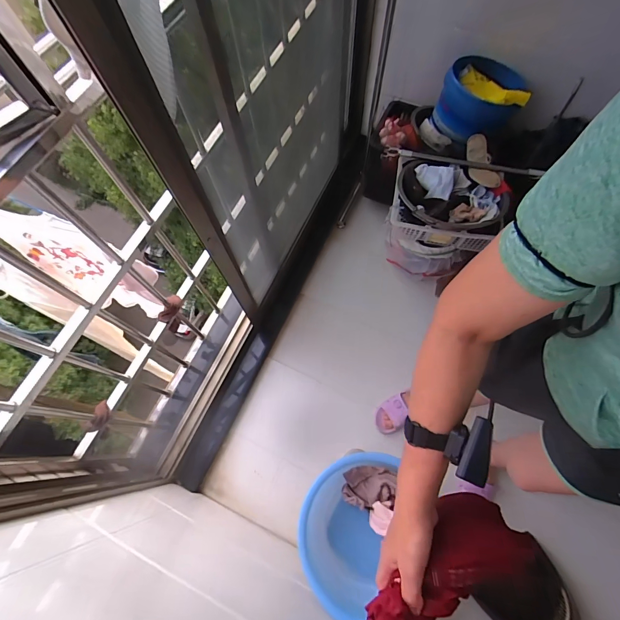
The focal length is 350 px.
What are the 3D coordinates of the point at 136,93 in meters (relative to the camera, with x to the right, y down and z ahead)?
(-0.237, -0.295, 0.474)

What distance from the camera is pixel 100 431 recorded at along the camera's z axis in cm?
98.4

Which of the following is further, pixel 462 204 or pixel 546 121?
pixel 546 121

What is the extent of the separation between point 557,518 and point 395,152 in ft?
4.198

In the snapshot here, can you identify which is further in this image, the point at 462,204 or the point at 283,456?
the point at 283,456

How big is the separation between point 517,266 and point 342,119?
1508 millimetres

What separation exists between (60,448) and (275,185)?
123.8 centimetres

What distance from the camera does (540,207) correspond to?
247mm

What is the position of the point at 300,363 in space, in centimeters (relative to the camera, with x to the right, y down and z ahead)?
(-3.6, 20.3, 133.2)

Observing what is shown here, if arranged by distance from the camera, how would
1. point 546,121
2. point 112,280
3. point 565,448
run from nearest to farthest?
point 565,448, point 112,280, point 546,121

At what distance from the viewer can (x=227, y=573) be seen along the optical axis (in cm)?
75.7

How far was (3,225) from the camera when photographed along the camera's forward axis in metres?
0.974

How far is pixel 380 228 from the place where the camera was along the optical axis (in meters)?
1.457

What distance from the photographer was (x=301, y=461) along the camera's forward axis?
1.219 metres

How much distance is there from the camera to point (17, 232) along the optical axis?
101.7cm

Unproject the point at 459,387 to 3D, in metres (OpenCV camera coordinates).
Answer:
(0.166, 0.086, 0.384)

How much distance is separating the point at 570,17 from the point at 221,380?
1.583 m

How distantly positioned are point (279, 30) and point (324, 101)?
0.986ft

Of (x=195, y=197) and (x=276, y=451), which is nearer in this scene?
(x=195, y=197)

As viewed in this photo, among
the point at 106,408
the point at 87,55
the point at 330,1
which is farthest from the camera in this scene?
the point at 330,1

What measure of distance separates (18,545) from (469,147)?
5.779ft

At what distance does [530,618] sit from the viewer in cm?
96.9

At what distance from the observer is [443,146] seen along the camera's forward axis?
4.061 feet
